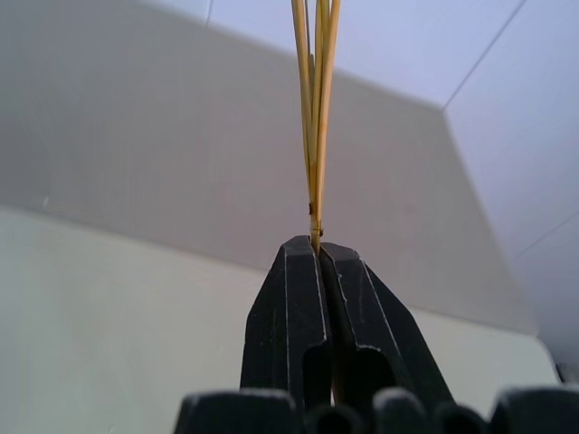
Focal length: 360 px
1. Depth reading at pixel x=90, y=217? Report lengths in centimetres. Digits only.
28.7
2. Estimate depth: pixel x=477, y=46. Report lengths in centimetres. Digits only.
57.4
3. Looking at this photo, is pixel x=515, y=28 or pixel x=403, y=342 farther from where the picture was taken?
pixel x=515, y=28
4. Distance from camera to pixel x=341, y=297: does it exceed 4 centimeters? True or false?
True
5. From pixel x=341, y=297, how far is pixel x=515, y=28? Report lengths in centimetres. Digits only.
67.2
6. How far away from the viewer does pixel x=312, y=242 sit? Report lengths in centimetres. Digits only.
8.5
